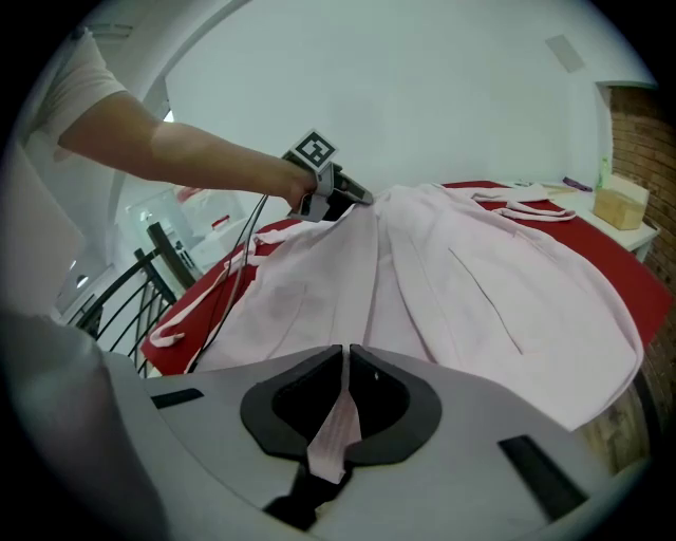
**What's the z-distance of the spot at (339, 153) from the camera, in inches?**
I'd estimate 23.8 inches.

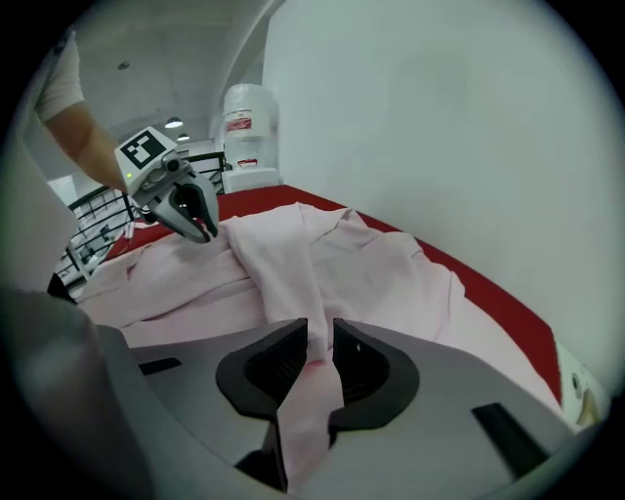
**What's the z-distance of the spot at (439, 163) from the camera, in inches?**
I'd estimate 10.1 inches.

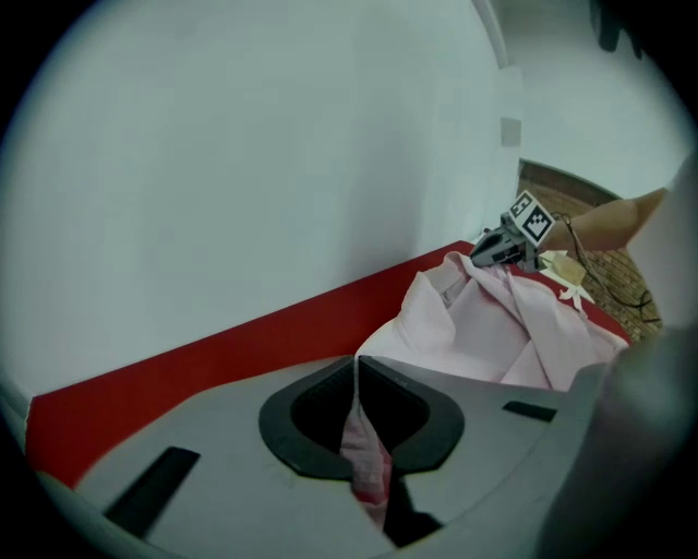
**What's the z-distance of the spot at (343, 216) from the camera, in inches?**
I'd estimate 8.2 inches.

